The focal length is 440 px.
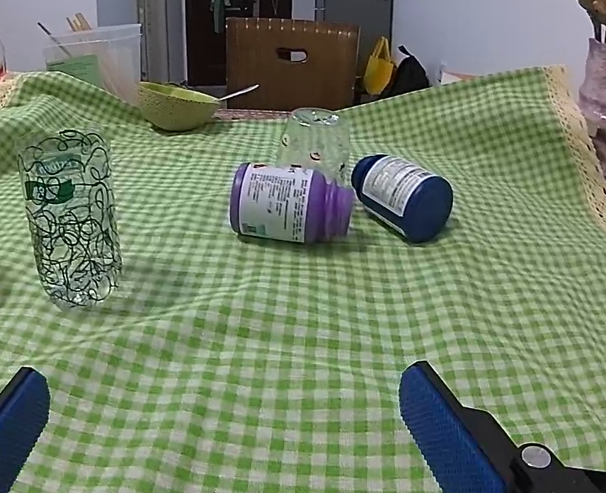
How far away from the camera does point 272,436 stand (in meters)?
0.21

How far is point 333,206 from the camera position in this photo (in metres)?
0.35

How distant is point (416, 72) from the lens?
77.07 inches

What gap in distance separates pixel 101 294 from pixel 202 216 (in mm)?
146

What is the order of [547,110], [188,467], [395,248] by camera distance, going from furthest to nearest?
[547,110]
[395,248]
[188,467]

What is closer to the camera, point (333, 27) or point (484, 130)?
point (484, 130)

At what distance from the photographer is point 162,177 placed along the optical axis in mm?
485

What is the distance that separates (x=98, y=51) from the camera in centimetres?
59.8

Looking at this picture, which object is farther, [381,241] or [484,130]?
[484,130]

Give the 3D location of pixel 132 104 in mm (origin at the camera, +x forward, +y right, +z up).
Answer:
(696, -292, 252)

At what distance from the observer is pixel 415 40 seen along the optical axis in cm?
230.1

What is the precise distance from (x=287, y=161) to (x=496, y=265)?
214 mm

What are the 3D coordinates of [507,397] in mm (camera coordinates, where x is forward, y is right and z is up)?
(230, 125, -88)

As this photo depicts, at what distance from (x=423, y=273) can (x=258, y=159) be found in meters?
0.28

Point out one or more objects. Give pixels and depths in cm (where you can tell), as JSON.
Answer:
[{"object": "small clear glass", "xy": [313, 137]}, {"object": "blue bottle", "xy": [404, 196], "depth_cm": 37.1}, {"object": "green bowl", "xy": [175, 104], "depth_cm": 59.4}, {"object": "purple bottle", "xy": [289, 202], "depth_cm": 34.3}]

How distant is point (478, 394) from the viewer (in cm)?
23.3

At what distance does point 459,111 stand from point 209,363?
51.0 cm

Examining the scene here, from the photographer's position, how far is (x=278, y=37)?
1174 millimetres
